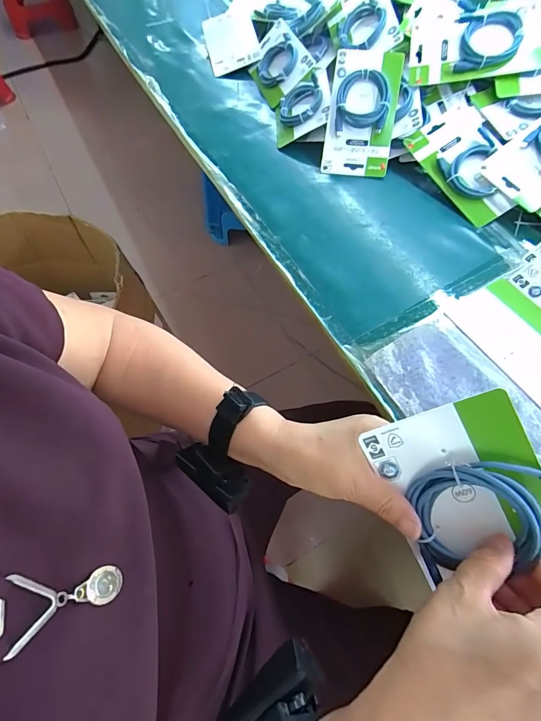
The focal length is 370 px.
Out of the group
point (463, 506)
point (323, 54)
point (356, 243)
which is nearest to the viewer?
point (463, 506)

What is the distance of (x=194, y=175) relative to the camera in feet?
5.844

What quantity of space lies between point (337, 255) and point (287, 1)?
2.399 ft

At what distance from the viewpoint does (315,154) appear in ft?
1.921

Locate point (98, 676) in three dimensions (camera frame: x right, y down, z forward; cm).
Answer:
(-8.7, 16.0, 18.5)

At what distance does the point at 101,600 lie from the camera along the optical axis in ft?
0.657

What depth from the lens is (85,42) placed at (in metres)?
2.082

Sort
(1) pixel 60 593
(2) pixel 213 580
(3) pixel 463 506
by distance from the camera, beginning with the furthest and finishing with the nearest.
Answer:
1. (2) pixel 213 580
2. (3) pixel 463 506
3. (1) pixel 60 593

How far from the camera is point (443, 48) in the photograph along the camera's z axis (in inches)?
21.40

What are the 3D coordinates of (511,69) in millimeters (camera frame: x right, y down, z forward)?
(343, -413, 519)

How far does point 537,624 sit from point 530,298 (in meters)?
0.376

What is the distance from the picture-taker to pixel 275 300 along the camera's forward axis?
132.9 centimetres

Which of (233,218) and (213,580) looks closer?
(213,580)

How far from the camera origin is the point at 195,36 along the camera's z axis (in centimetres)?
78.9

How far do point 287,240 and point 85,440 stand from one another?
39.0 centimetres

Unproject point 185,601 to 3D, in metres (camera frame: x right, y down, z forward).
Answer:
(-0.081, 0.232, 0.351)

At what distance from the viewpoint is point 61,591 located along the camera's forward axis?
0.184 metres

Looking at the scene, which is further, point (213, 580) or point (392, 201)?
point (392, 201)

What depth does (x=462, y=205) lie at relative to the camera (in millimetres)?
530

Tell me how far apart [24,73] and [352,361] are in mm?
2728

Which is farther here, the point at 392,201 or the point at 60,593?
the point at 392,201

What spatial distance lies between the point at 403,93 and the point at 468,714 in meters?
0.705

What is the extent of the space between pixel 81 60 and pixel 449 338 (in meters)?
2.525
